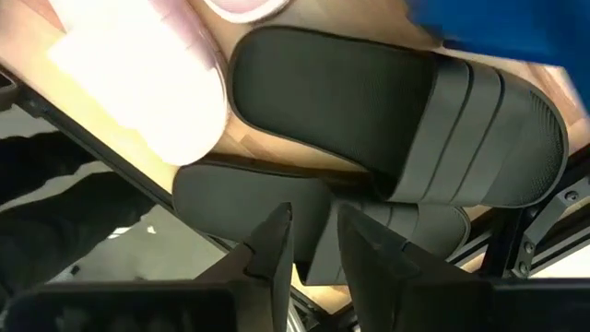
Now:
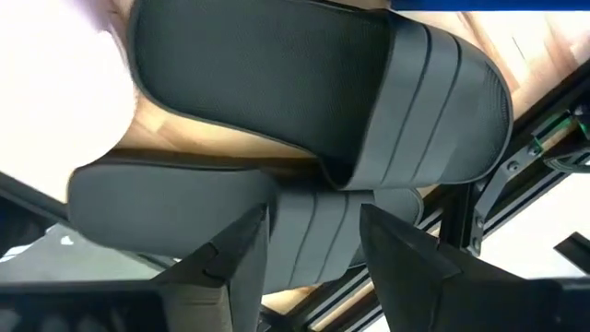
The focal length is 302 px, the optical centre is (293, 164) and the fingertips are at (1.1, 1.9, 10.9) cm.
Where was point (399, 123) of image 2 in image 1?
[441, 144]
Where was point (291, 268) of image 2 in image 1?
[338, 267]
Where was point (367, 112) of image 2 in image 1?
[414, 134]
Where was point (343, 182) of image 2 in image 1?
[388, 194]
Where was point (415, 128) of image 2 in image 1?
[456, 150]
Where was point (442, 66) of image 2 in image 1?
[483, 96]
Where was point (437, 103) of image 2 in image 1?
[479, 129]
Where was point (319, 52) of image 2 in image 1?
[376, 84]
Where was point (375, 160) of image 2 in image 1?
[417, 176]
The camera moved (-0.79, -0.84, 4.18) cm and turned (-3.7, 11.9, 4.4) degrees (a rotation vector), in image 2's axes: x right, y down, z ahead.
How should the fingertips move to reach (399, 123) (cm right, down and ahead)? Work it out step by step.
In image 1: (441, 144)
Lens distortion: small
Without the rotation = (441, 144) rotated by (3.7, -11.9, -4.4) degrees = (368, 118)
Parallax in x = 368 - 399 = -31 px
Pixels from centre = 368 - 293 = 75 px
Depth = (focal length * move right - pixels from centre * move ahead) / parallax = (302 * (-0.79) - 75 * 4.18) / (-31) = (-238.58 - 313.5) / (-31) = -552.08 / (-31) = 17.8 cm
Right of the camera = (x - centre x) * depth / focal length = (399 - 293) * 17.8 / 302 = 6.2 cm
Down from the camera = (y - centre y) * depth / focal length = (123 - 164) * 17.8 / 302 = -2.4 cm
Offset = (right, down, depth) - fingertips = (6.2, -2.4, 17.8) - (1.1, 1.9, 10.9) = (5.1, -4.3, 6.9) cm
Would the fingertips close on that exact spot? no
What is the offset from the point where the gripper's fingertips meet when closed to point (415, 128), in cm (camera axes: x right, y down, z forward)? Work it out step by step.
In image 1: (456, 150)
Lens distortion: small
Without the rotation = (456, 150) rotated by (3.7, -11.9, -4.4) degrees = (381, 123)
Parallax in x = 381 - 415 = -34 px
Pixels from centre = 381 - 293 = 88 px
Depth = (focal length * move right - pixels from centre * move ahead) / parallax = (302 * (-0.79) - 88 * 4.18) / (-34) = (-238.58 - 367.84) / (-34) = -606.42 / (-34) = 17.8 cm
Right of the camera = (x - centre x) * depth / focal length = (415 - 293) * 17.8 / 302 = 7.2 cm
Down from the camera = (y - centre y) * depth / focal length = (128 - 164) * 17.8 / 302 = -2.1 cm
Offset = (right, down, depth) - fingertips = (7.2, -2.1, 17.8) - (1.1, 1.9, 10.9) = (6.1, -4.0, 6.9) cm
Would the fingertips close on that exact spot? no
